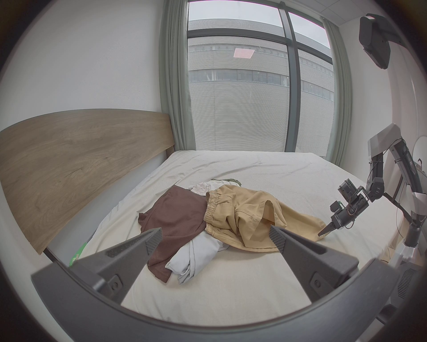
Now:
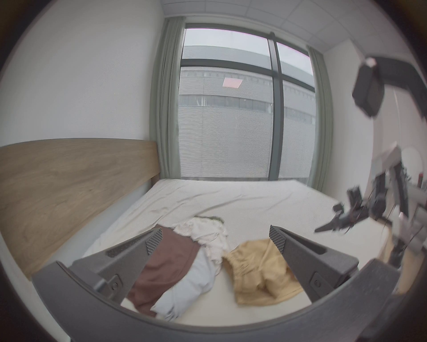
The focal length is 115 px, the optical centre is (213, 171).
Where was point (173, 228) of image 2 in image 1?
[190, 188]
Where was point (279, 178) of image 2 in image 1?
[297, 150]
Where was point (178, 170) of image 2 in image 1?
[192, 142]
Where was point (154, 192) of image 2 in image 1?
[170, 161]
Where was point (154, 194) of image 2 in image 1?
[170, 163]
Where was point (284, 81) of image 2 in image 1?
[299, 51]
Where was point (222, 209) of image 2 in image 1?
[238, 173]
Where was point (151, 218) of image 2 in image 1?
[168, 183]
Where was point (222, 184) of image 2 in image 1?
[238, 153]
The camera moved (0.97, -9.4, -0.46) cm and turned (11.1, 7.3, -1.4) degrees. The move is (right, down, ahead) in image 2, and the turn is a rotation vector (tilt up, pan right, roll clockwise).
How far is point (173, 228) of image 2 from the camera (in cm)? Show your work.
In image 1: (190, 188)
Lens distortion: too large to triangulate
Estimated depth ≈ 53.7 cm
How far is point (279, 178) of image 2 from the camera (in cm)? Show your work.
In image 1: (297, 150)
Lens distortion: too large to triangulate
Estimated depth ≈ 161.5 cm
